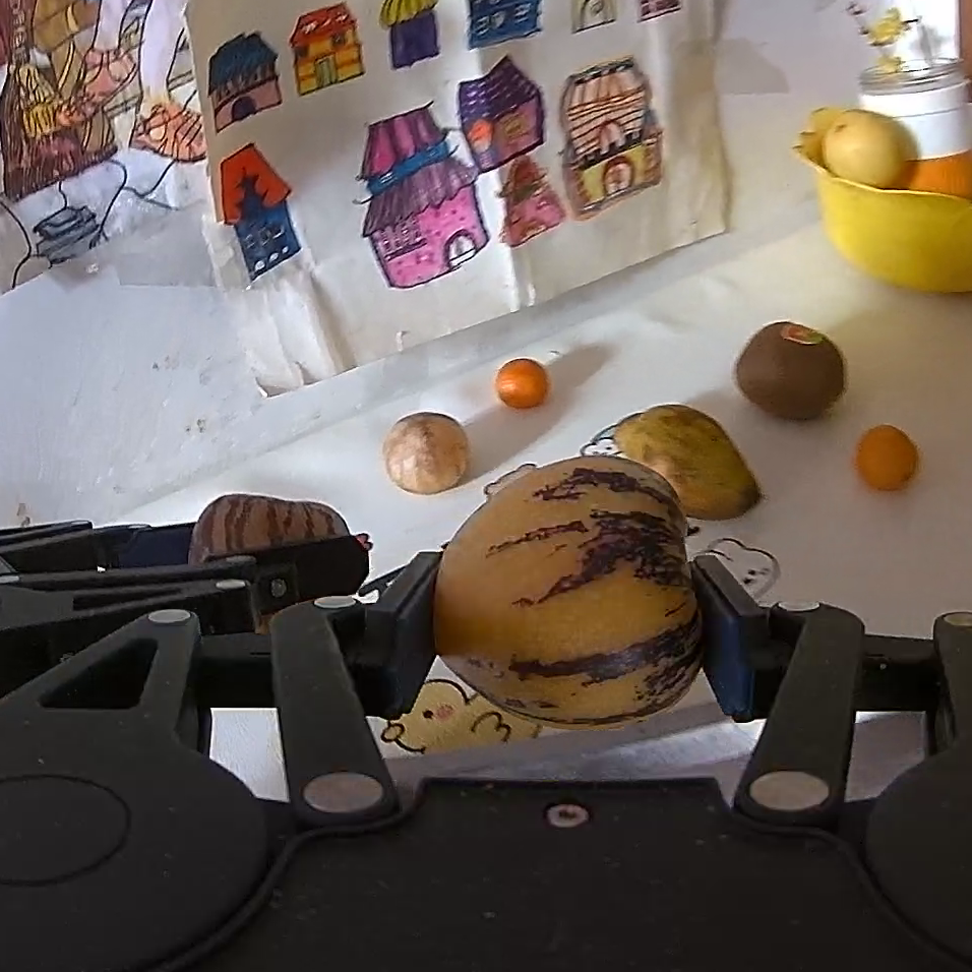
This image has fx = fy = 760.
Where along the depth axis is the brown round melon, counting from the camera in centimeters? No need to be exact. 11 cm.
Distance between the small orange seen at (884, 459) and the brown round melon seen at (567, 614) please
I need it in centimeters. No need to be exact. 31 cm.
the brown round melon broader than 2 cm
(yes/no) Yes.
